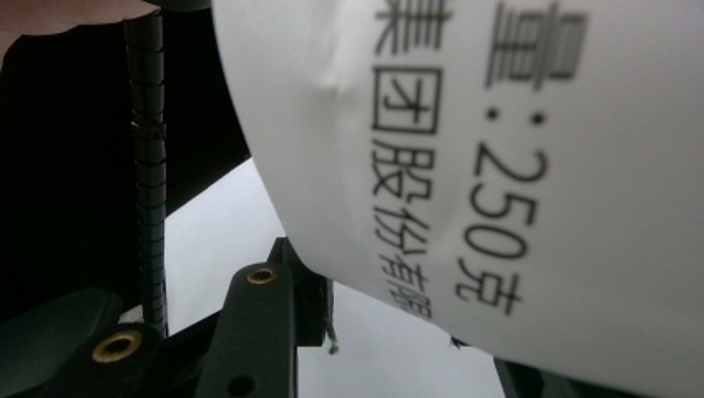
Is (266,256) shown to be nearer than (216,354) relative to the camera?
No

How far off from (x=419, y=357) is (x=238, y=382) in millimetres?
151

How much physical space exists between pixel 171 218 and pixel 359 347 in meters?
0.303

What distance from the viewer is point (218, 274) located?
305 millimetres

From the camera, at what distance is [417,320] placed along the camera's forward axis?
199mm

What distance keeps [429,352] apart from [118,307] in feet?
0.935

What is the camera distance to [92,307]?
0.315 m

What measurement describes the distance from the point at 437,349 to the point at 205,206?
11.92 inches

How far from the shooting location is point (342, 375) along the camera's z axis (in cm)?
19.7

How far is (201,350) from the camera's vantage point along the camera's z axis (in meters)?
0.073

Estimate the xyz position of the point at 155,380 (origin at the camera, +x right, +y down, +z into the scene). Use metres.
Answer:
(-0.034, 0.031, 0.061)

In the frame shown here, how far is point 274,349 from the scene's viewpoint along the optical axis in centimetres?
6.1

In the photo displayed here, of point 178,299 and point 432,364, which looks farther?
point 178,299

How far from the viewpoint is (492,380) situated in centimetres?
16.4

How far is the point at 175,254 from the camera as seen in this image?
0.357 meters

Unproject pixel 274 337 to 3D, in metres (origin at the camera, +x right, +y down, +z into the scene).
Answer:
(-0.013, 0.024, 0.063)

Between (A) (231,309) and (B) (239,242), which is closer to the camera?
(A) (231,309)

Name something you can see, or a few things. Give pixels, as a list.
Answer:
- white bag [517, 166]
